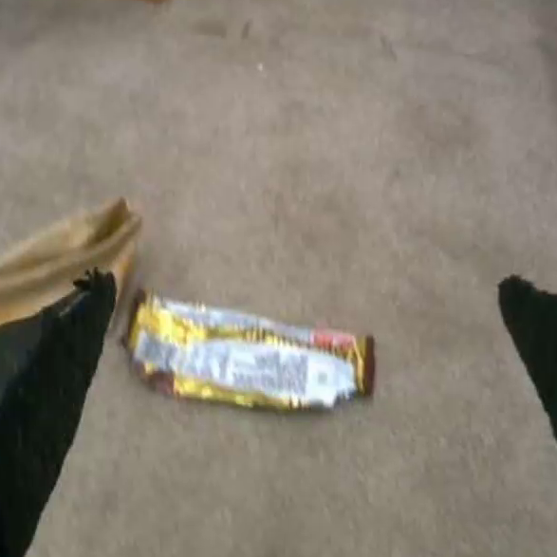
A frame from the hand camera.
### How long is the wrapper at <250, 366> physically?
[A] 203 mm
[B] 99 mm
A

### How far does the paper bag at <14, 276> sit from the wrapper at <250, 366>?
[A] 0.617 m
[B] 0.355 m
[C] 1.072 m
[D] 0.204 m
D

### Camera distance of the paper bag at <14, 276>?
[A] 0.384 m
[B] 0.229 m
A

